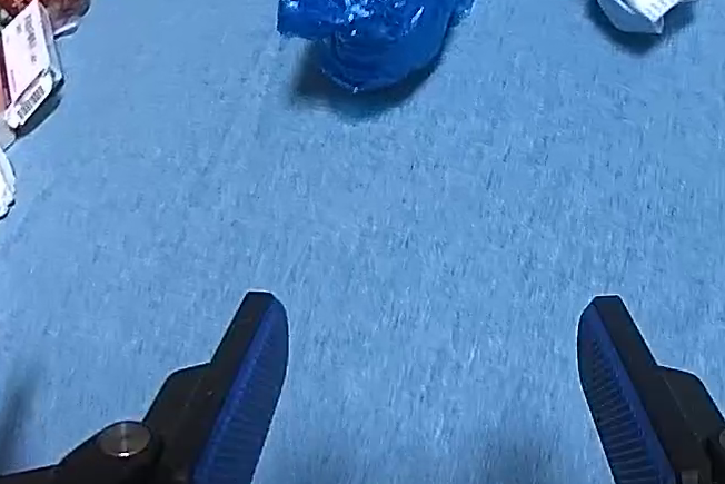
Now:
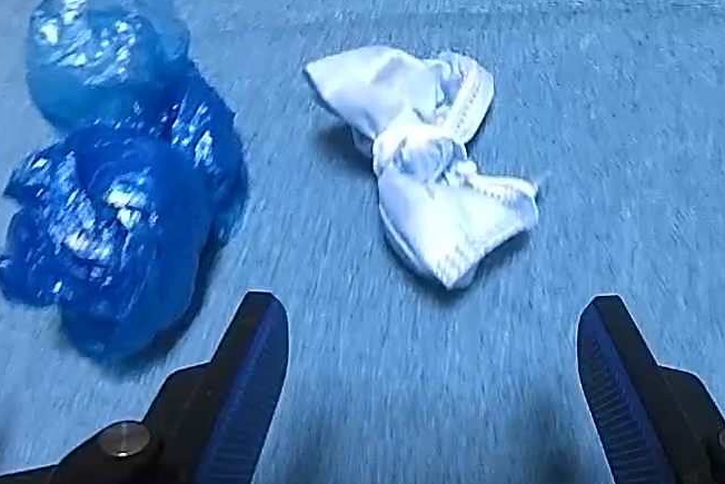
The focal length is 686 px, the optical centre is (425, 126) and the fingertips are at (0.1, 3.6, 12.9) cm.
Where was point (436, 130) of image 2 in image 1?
out of view
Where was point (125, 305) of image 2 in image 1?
[404, 28]
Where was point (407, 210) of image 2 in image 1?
out of view
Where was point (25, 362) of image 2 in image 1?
[252, 120]
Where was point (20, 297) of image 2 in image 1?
[299, 30]
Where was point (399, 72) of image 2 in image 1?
out of view
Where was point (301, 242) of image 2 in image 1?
[521, 22]
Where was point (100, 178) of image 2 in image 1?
out of view
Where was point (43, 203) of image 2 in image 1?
out of view
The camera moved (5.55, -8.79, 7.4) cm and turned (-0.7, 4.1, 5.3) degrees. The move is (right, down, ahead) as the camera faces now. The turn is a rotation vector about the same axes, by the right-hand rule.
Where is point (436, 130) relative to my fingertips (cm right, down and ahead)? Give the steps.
In image 1: out of view, so can't triangulate
Estimated depth ≈ 18.9 cm
Right of the camera = (x − centre x) × depth ÷ focal length = (436 − 425) × 18.9 ÷ 686 = 0.3 cm
Down from the camera = (y − centre y) × depth ÷ focal length = (130 − 126) × 18.9 ÷ 686 = 0.1 cm
From the fingertips = (right, down, depth) − fingertips = (0.3, 0.1, 18.9) − (0.1, 3.6, 12.9) = (0.2, -3.5, 6.0) cm
Between the fingers? no
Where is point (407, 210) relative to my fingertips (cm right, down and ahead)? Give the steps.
In image 1: out of view, so can't triangulate
Estimated depth ≈ 17.9 cm
Right of the camera = (x − centre x) × depth ÷ focal length = (407 − 425) × 17.9 ÷ 686 = -0.5 cm
Down from the camera = (y − centre y) × depth ÷ focal length = (210 − 126) × 17.9 ÷ 686 = 2.2 cm
From the fingertips = (right, down, depth) − fingertips = (-0.5, 2.2, 17.9) − (0.1, 3.6, 12.9) = (-0.6, -1.4, 5.0) cm
Between the fingers? no
